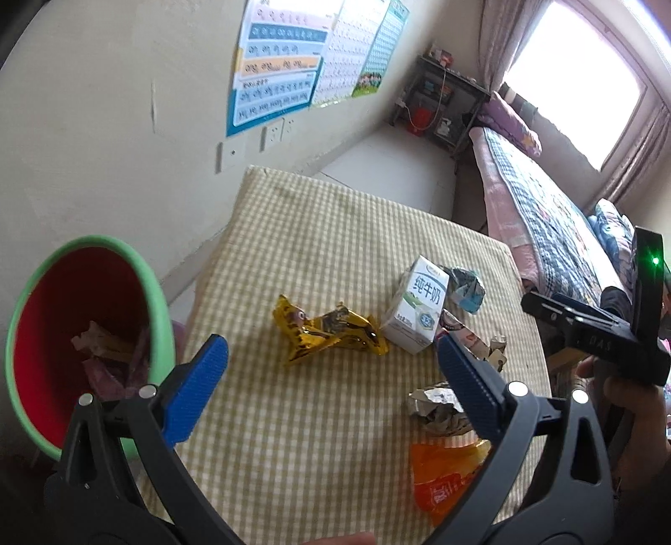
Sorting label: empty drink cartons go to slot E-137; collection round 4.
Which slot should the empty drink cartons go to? The empty drink cartons should go to slot E-137.
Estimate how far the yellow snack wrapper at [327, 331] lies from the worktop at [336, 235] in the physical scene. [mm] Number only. 158
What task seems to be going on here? Clearing rubbish off the table
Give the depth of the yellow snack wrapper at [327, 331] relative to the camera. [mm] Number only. 227
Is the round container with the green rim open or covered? Open
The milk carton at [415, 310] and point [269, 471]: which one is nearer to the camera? point [269, 471]
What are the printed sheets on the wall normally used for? Learning or reference
